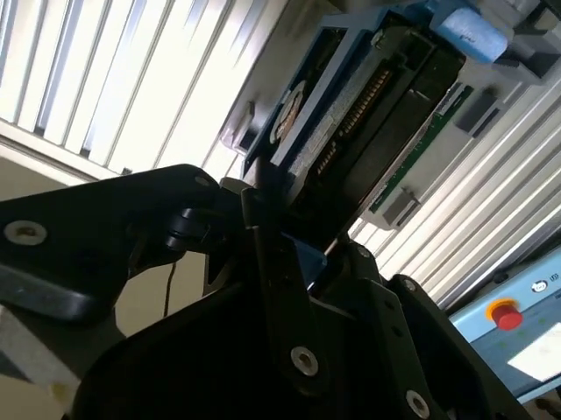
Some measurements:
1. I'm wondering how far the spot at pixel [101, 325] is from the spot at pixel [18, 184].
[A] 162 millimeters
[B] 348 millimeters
B
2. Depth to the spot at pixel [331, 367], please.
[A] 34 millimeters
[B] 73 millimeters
B
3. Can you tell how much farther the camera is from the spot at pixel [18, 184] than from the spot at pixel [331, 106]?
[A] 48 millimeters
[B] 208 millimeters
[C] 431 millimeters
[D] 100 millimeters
B
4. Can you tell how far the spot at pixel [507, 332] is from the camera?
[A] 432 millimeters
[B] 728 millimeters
A
